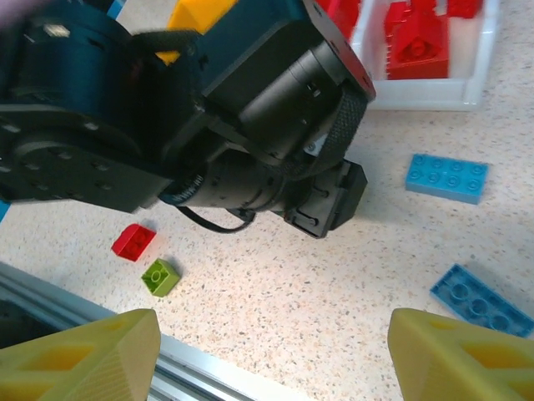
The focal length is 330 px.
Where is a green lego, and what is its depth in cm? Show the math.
Position in the image: (160, 277)
Edges: (149, 289), (172, 266)
Span in the image = √((172 - 149)² + (289 - 266)²) = 33 px
True span ≈ 3.7 cm
Distance = focal length · true span / span in the image = 330 · 3.7 / 33 = 37.0 cm
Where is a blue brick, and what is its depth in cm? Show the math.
Position in the image: (456, 180)
Edges: (442, 197), (450, 159)
Span in the image = √((450 - 442)² + (197 - 159)²) = 39 px
True span ≈ 3.6 cm
Distance = focal length · true span / span in the image = 330 · 3.6 / 39 = 30.5 cm
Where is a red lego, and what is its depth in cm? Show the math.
Position in the image: (134, 240)
Edges: (122, 256), (143, 227)
Span in the image = √((143 - 122)² + (256 - 227)²) = 36 px
True span ≈ 4.5 cm
Distance = focal length · true span / span in the image = 330 · 4.5 / 36 = 41.2 cm
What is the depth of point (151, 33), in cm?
16.2
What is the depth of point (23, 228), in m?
0.575
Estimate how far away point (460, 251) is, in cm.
28.2
